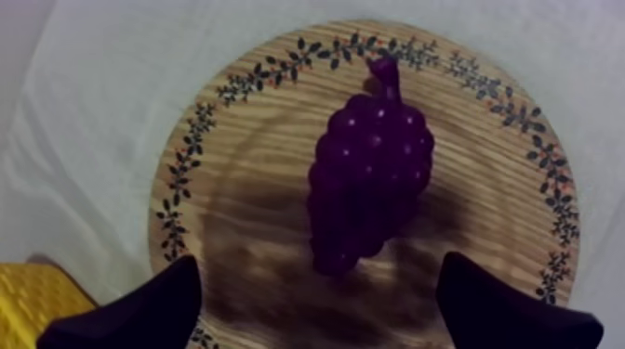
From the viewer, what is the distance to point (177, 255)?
286 millimetres

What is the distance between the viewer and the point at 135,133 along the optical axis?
11.70 inches

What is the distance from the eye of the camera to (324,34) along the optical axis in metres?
0.248

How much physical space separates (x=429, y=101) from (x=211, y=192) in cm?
17.7

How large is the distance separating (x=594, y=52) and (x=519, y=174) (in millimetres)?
123

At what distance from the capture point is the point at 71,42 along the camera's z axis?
31.3cm

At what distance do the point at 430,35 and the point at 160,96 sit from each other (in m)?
0.226

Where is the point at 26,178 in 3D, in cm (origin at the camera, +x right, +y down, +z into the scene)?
(-34.8, 0.1, 33.7)

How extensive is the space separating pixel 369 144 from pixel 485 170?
3.32 inches

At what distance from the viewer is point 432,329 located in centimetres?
24.6

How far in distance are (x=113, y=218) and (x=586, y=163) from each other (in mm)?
411

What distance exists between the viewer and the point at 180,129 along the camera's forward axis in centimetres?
27.9

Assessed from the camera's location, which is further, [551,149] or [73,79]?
[73,79]

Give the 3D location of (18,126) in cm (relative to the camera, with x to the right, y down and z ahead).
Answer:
(-36.4, -6.3, 33.2)

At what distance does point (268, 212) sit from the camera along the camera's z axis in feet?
0.881

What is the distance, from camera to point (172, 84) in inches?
11.29

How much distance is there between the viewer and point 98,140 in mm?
308

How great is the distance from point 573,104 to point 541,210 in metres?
0.084

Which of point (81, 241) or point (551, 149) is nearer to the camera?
point (551, 149)

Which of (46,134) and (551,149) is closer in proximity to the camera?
(551,149)

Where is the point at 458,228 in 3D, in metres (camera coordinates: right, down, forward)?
(0.102, 0.036, 0.236)
